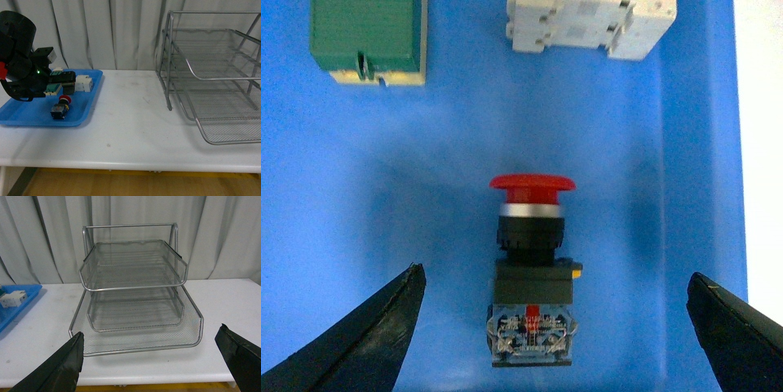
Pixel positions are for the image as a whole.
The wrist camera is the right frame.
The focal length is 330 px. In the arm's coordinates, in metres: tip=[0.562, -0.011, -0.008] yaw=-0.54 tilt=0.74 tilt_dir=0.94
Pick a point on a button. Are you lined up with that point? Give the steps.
Button: pixel (531, 273)
Where the gripper would land if lowered straight down: (537, 269)
Offset right in the image ≈ -0.003 m
Offset up in the image ≈ -0.002 m
Image right, in the arm's axes = (cos(yaw), sin(yaw)) = (cos(-0.54), sin(-0.54)) = (0.858, -0.514)
Image up, in the arm's axes = (-sin(yaw), cos(yaw)) = (0.514, 0.858)
Move = offset right × image right + offset up × image up = -0.003 × (0.858, -0.514) + (-0.002) × (0.514, 0.858) = (-0.004, 0.000) m
Target = tip + move = (0.562, -0.011) + (-0.004, 0.000) = (0.558, -0.011) m
Length of the move = √((-0.004)² + 0.000²) = 0.004 m
Lined up (within 0.02 m)? 0.004 < 0.02, so yes
